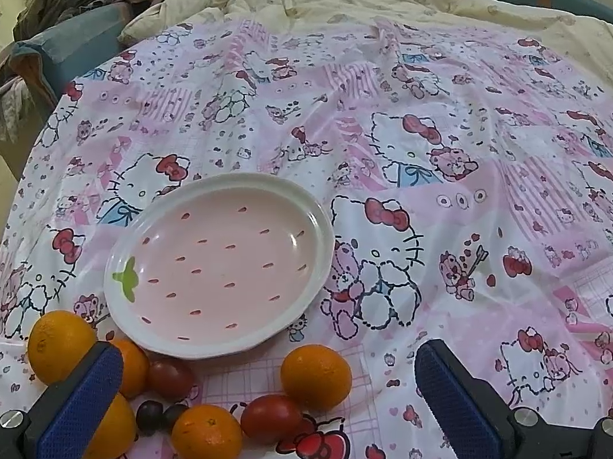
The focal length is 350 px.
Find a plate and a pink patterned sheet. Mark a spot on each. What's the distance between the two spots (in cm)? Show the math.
Plate: at (225, 258), depth ≈ 31.5 cm
Pink patterned sheet: at (508, 215), depth ≈ 28.0 cm
Offset in the image plane ≈ 26.9 cm
Depth offset = 31.5 − 28.0 = 3.5 cm
Straight-line distance = √(offset in the image plane² + depth offset²) = √(26.9² + 3.5²) = 27.1 cm
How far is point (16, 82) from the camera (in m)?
0.653
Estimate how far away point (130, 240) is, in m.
0.319
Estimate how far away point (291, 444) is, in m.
0.185
